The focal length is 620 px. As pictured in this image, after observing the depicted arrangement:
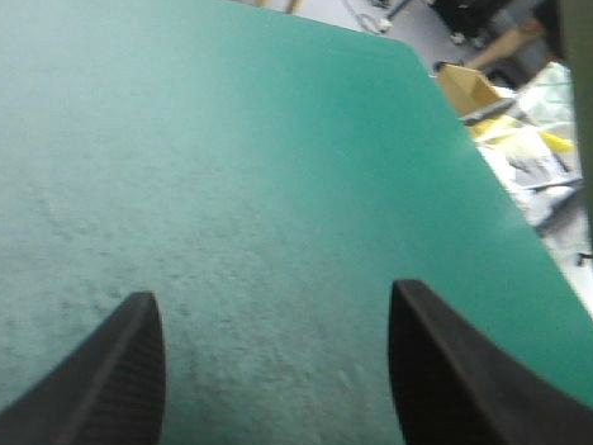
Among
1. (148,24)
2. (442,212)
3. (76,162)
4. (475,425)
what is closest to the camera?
(475,425)

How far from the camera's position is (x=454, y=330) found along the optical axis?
0.323ft

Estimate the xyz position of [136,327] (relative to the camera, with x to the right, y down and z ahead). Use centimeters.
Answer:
(-2.6, 1.7, 10.1)

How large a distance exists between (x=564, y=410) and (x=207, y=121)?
476 mm

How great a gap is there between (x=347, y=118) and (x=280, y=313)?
30.8cm

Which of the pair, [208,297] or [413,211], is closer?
[208,297]

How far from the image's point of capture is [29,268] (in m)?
0.350

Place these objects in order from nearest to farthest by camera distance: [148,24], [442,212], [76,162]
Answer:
1. [76,162]
2. [148,24]
3. [442,212]

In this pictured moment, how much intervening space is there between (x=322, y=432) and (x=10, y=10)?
37.1cm

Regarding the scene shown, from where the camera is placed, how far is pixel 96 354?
94 mm

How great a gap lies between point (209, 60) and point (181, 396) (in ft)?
1.085

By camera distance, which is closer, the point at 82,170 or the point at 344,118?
the point at 82,170

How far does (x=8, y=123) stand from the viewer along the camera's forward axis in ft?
1.285

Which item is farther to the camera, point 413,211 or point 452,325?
point 413,211

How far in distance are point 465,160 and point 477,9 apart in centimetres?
378.7

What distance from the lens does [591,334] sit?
79.1cm

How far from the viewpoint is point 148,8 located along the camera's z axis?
564 mm

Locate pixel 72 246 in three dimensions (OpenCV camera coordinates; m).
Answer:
(-0.135, 0.014, 0.376)

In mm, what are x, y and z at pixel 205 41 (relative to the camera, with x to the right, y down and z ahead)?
(-88, -177, 595)

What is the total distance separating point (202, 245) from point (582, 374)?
0.480 metres

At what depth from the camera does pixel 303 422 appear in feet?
1.382

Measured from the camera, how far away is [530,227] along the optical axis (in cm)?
86.6

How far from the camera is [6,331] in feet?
1.064
